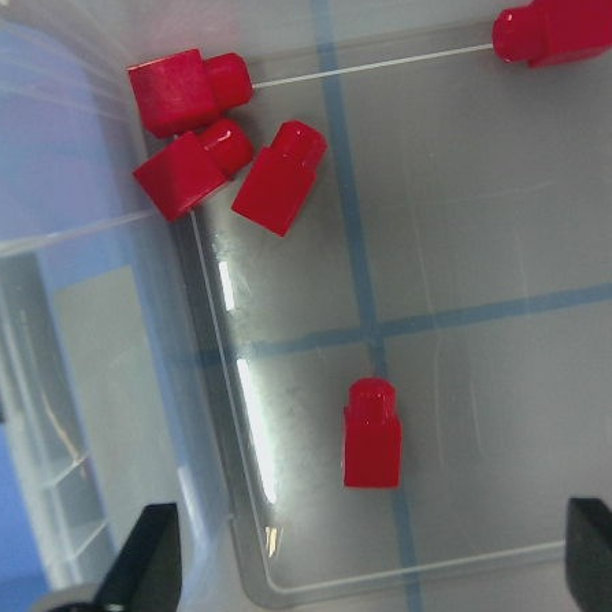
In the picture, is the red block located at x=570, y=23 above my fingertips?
Yes.
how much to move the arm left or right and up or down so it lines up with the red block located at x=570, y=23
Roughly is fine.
Right: 11 cm / up: 17 cm.
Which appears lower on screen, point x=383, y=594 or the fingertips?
Point x=383, y=594.
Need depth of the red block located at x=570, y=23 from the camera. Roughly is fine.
32 cm.
